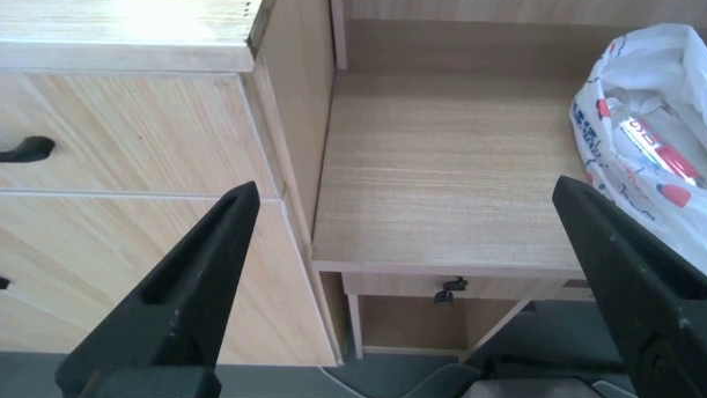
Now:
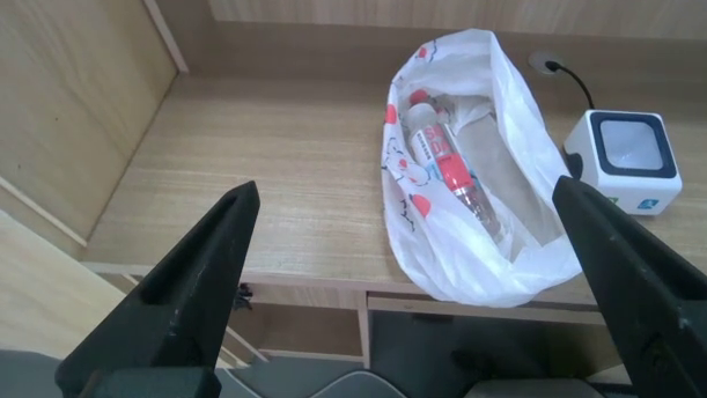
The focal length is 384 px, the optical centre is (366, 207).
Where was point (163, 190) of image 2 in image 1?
[368, 187]
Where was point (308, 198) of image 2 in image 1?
[515, 192]
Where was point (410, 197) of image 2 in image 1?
[658, 187]
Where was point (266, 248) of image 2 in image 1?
[493, 242]
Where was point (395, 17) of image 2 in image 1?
[535, 14]
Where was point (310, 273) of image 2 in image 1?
[546, 265]
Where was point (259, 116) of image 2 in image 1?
[435, 112]
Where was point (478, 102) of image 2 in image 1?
[648, 96]
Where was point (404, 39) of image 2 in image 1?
[545, 34]
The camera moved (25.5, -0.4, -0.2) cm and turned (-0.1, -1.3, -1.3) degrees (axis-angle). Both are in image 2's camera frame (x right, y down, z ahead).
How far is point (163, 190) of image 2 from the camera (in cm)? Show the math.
Match in image 1: (368, 187)
Lens distortion: small
Without the rotation = (368, 187) rotated by (0.1, 1.3, 1.3) degrees = (377, 186)
Shift in x = 377 - 163 = 214 px
Pixels from centre = 377 - 366 = 11 px
Depth = (focal length × move right - pixels from centre × move ahead) / shift = (384 × 25.5 - 11 × (-0.2)) / 214 = (9792 - (-2.2)) / 214 = 9794.2 / 214 = 45.8 cm
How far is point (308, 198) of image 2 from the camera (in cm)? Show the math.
Match in image 1: (515, 192)
Lens distortion: small
Without the rotation = (515, 192) rotated by (0.1, 1.3, 1.3) degrees = (525, 195)
Shift in x = 525 - 308 = 217 px
Pixels from centre = 525 - 366 = 159 px
Depth = (focal length × move right - pixels from centre × move ahead) / shift = (384 × 25.5 - 159 × (-0.2)) / 217 = (9792 - (-31.8)) / 217 = 9823.8 / 217 = 45.3 cm
